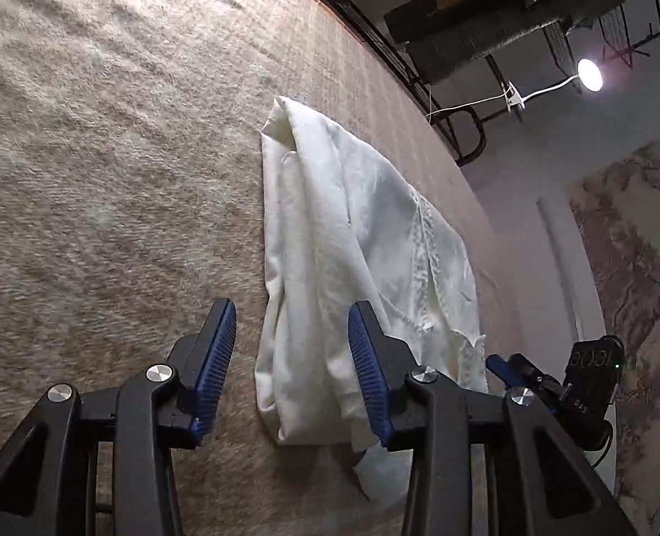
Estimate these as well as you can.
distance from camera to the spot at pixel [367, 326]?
around 0.108 meters
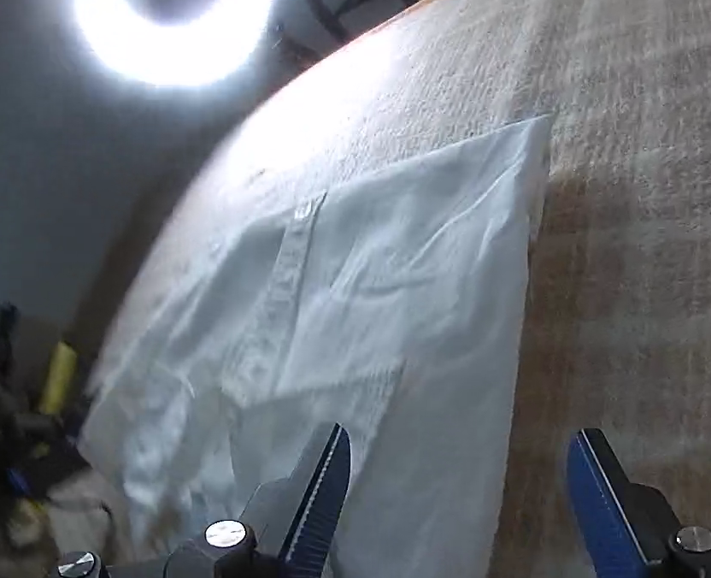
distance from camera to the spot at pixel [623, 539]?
around 0.073 meters
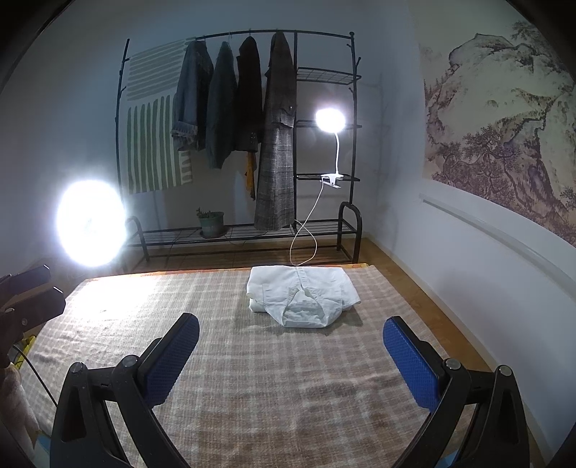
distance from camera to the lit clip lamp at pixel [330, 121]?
around 0.861 meters
